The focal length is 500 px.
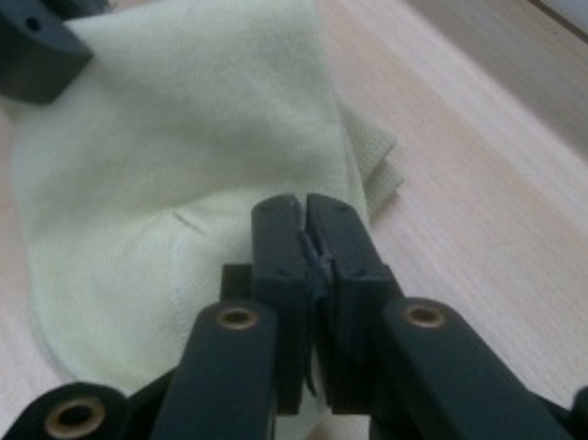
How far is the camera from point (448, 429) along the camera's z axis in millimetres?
51

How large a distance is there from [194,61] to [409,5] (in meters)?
0.111

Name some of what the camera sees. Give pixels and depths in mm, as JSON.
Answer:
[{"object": "cloth", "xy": [190, 120], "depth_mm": 94}]

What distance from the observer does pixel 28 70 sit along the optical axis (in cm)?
9.5

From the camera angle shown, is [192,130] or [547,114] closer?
[192,130]

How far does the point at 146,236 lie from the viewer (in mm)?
105

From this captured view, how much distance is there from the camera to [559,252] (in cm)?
13.0

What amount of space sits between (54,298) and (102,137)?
0.132ft

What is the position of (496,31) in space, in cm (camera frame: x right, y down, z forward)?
(6.5, -6.1, 16.4)

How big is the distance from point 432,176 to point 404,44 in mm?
50

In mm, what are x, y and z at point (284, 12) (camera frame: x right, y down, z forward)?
(-2, -37, 88)

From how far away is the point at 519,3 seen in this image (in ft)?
0.556

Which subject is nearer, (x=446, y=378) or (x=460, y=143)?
(x=446, y=378)

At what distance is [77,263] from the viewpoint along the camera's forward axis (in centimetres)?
10.9

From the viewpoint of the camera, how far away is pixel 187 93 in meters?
0.090

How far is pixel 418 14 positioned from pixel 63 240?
5.26 inches

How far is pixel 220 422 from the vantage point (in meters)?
0.049

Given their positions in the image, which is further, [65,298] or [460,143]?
[460,143]
